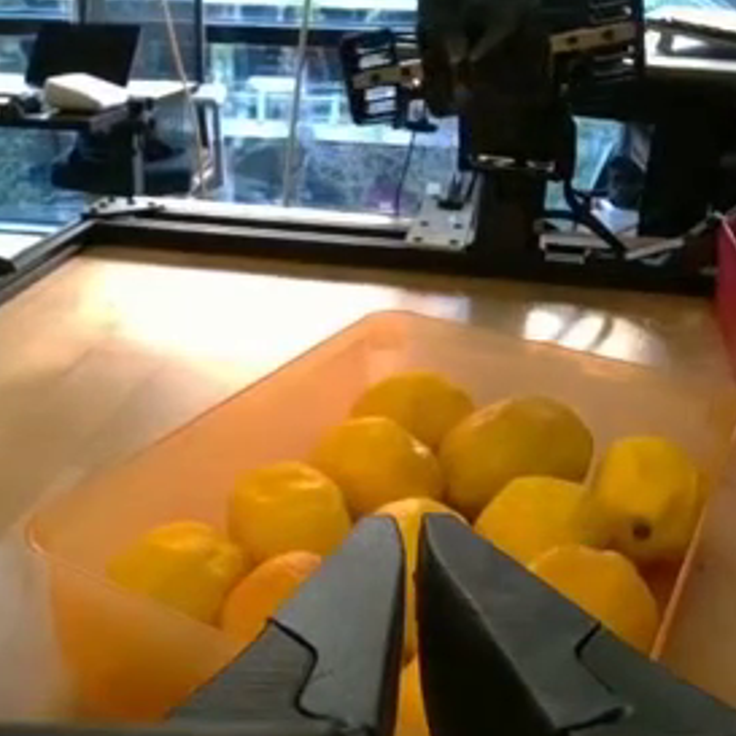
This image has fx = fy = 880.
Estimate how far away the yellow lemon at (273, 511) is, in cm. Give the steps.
Physical size ≈ 4.4 cm
Endpoints: (227, 517), (342, 503)
Apparent size = √((342 − 227)² + (517 − 503)²) = 116 px
Depth = focal length × physical size / apparent size = 880 × 4.4 / 116 = 33.4 cm
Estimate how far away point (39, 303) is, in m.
0.638
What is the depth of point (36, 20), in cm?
327.9
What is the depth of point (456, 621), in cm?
8.1
